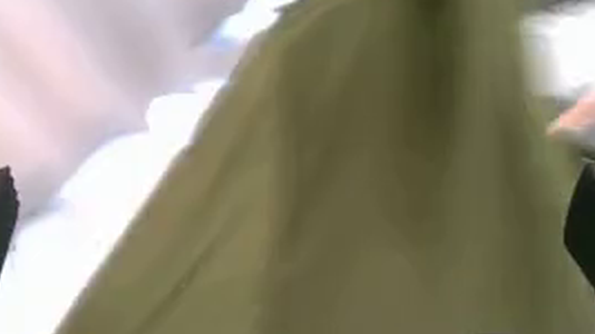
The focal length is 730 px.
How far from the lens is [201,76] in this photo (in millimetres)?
1767

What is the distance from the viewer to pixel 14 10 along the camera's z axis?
1366mm

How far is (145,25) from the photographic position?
1.58m

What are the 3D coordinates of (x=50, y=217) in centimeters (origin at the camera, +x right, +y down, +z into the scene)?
(-56.7, 11.6, 162.4)

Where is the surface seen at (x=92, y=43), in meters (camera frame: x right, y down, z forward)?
(-0.431, -0.259, 1.516)

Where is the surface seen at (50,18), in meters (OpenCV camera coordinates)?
(-0.486, -0.291, 1.410)

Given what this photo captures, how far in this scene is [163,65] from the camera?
166.6cm

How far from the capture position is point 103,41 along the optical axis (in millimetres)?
1524

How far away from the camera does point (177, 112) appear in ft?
5.67

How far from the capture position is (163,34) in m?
1.64

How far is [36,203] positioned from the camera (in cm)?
159.3

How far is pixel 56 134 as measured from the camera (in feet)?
5.12

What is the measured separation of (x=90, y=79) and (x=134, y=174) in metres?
0.23
